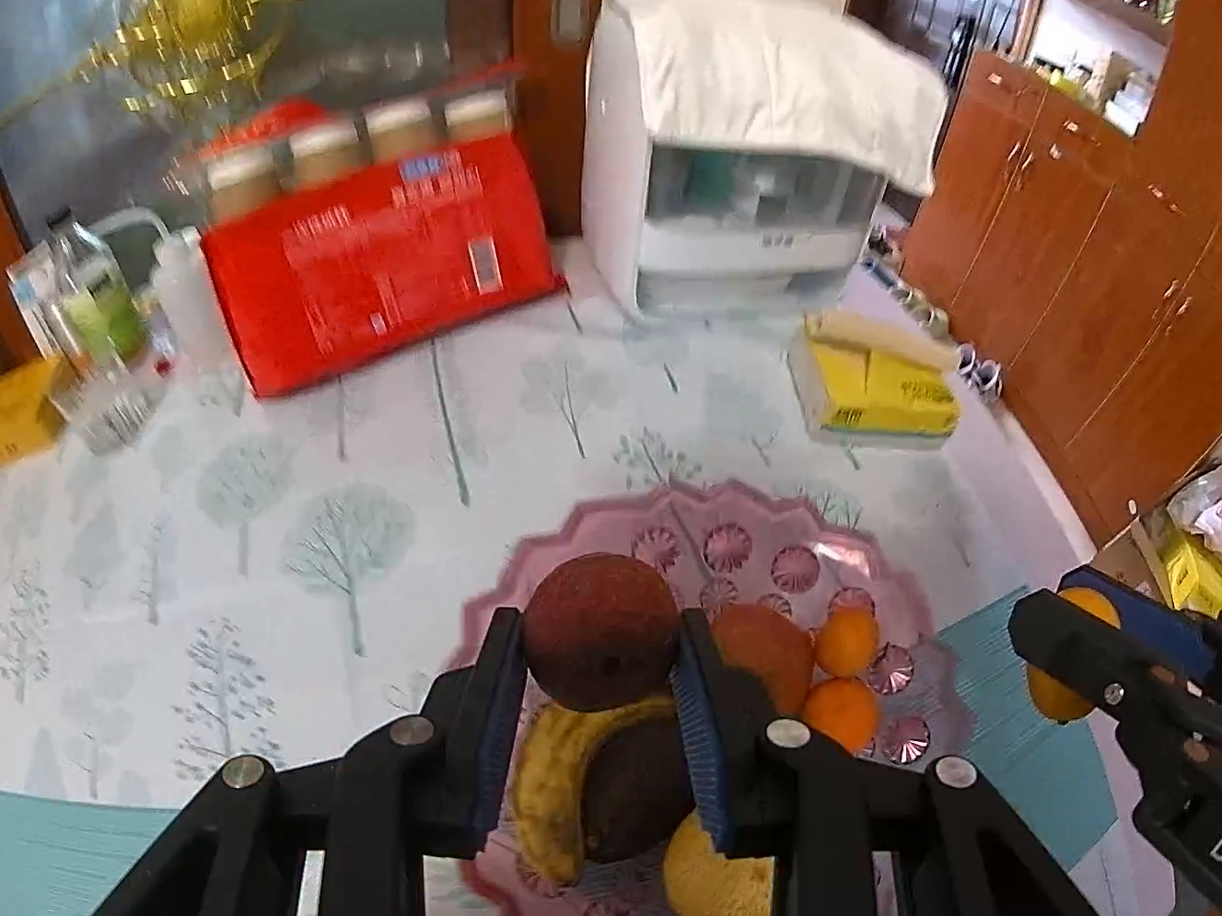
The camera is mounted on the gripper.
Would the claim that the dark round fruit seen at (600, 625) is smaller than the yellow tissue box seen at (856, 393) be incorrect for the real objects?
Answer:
No.
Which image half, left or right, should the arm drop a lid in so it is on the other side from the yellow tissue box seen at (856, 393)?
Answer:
Left.
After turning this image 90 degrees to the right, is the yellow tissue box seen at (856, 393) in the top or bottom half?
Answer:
Bottom.
